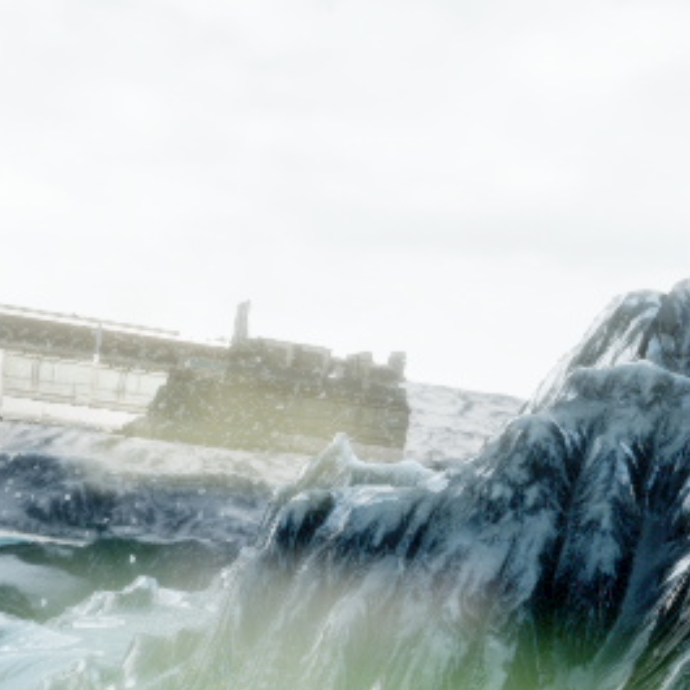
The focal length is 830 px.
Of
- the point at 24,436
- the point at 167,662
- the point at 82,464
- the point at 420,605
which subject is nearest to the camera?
the point at 420,605

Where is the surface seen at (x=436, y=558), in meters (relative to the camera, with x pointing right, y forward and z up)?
(0.54, 4.89, -1.29)

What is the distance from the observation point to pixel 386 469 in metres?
9.39

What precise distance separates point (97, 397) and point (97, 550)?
2243 cm

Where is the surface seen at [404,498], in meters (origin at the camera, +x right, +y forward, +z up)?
(0.38, 5.39, -1.02)

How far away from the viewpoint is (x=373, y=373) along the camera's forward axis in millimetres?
52496

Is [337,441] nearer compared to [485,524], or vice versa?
[485,524]

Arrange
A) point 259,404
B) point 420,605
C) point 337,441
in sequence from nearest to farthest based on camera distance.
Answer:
point 420,605 → point 337,441 → point 259,404

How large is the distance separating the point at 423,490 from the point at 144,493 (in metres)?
15.7

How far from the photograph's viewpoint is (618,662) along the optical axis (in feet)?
14.1

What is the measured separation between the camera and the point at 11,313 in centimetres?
3707

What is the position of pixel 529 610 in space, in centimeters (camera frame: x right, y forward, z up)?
(99, 439, -144)

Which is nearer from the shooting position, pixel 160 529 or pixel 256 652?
pixel 256 652

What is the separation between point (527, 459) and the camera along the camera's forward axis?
17.4ft

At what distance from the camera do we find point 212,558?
526 inches

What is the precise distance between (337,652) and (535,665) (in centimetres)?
106

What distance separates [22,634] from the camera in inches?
347

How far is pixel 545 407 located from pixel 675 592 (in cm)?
207

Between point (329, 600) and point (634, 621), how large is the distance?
1732 mm

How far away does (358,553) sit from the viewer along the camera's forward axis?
506cm

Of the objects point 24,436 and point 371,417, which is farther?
point 371,417

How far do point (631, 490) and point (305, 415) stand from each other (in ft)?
108

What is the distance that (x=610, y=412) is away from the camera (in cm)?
581
